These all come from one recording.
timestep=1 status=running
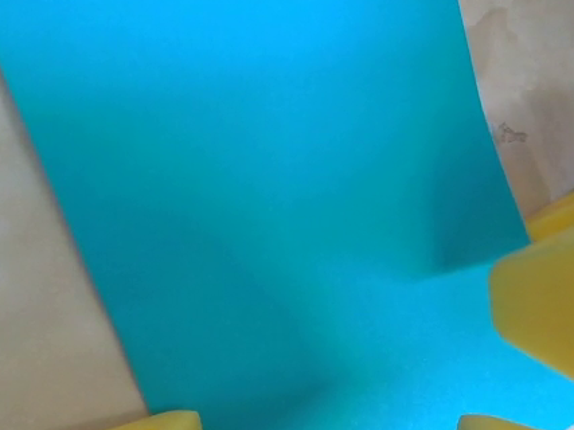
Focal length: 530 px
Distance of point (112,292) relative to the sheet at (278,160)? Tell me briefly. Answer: They're about 0.038 meters apart.
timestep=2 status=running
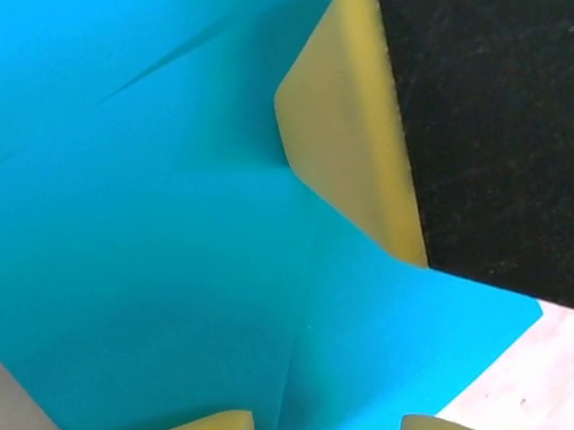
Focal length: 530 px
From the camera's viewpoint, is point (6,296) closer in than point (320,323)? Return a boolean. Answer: true
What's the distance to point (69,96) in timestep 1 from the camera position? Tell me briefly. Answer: Estimated at 0.081 meters.
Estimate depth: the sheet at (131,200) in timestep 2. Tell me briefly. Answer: Depth: 0.088 meters.
